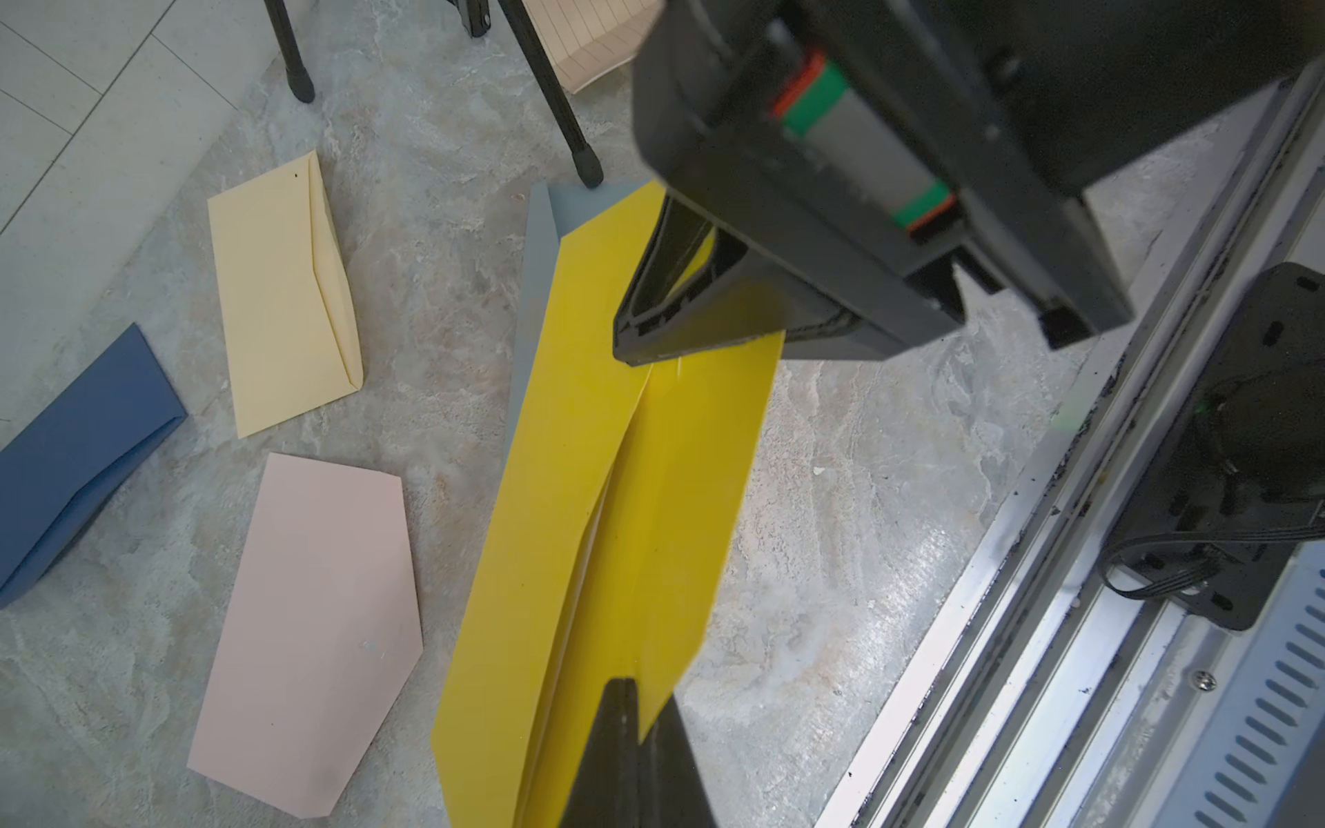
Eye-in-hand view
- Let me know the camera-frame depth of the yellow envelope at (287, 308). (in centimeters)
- Somewhere near 38 centimeters.
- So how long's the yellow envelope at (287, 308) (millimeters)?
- It measures roughly 211 millimeters.
